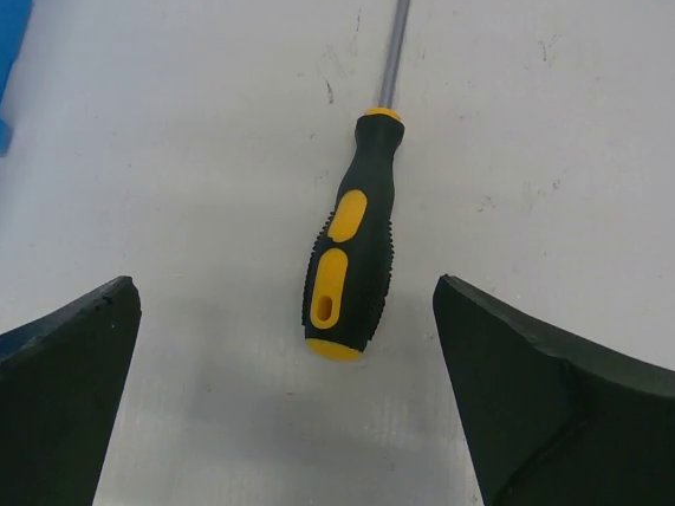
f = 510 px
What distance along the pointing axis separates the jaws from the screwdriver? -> ~0.013 meters
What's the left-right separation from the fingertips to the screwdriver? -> 0.019 meters to the right
